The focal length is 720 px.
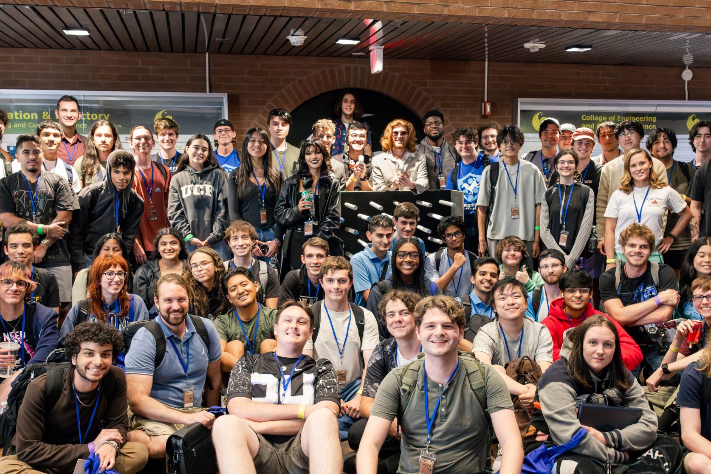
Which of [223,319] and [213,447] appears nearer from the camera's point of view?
[213,447]

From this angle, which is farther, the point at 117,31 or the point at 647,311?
the point at 117,31

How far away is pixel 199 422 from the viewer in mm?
3664

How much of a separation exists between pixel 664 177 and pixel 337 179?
272cm

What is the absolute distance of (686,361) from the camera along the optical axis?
4.46 meters

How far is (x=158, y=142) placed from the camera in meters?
7.11

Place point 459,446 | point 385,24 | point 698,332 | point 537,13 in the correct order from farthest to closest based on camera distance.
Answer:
point 385,24 → point 537,13 → point 698,332 → point 459,446

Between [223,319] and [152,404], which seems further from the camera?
[223,319]

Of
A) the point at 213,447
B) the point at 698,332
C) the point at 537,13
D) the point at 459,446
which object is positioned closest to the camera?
the point at 459,446

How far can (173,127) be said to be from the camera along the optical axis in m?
6.26

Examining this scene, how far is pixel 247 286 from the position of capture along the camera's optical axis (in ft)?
15.0

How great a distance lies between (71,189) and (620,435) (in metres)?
4.22

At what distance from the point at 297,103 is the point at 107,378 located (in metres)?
5.97

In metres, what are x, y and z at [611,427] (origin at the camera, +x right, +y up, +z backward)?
(1.31, -0.97, -3.61)

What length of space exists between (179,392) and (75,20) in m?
4.14

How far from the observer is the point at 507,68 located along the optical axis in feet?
31.6

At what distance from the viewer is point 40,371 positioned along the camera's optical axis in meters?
3.90

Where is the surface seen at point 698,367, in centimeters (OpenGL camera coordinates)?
(171, -65, -355)

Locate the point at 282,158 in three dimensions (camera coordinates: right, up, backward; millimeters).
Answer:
(-661, 709, -6544)

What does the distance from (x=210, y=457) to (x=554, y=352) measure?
2.18m

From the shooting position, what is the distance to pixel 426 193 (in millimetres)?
6102

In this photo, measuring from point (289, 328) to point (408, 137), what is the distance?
3.36 m

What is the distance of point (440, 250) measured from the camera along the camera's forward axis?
5578 mm
